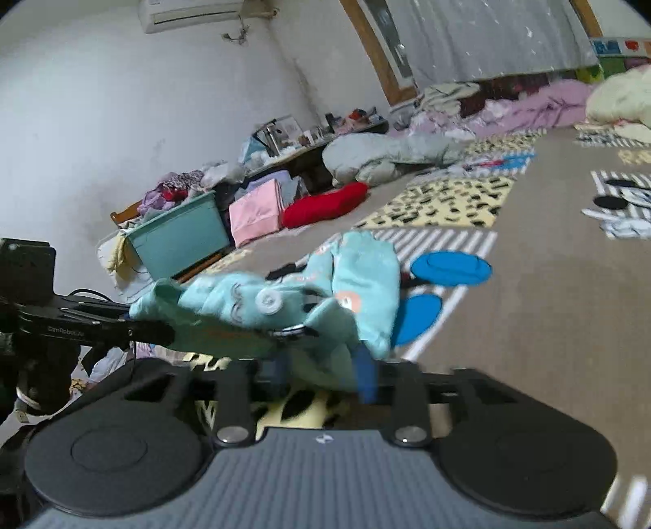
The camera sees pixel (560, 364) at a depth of 159 mm.
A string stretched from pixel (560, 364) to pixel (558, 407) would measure 37 mm.
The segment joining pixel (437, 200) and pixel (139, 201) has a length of 1581 mm.
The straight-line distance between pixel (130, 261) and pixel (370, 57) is 1980 mm.
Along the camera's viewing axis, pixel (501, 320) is 229 mm out.
